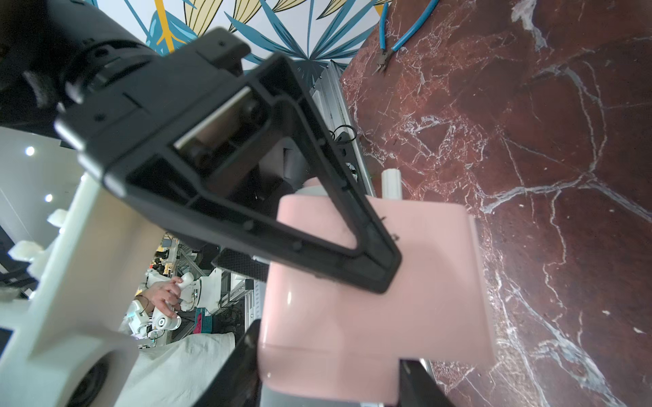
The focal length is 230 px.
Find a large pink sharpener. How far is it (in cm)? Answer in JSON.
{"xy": [338, 334], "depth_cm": 7.1}
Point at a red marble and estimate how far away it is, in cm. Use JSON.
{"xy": [506, 112], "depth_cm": 24.3}
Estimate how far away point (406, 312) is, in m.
0.073
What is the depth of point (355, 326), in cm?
7.1
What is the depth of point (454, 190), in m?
0.273
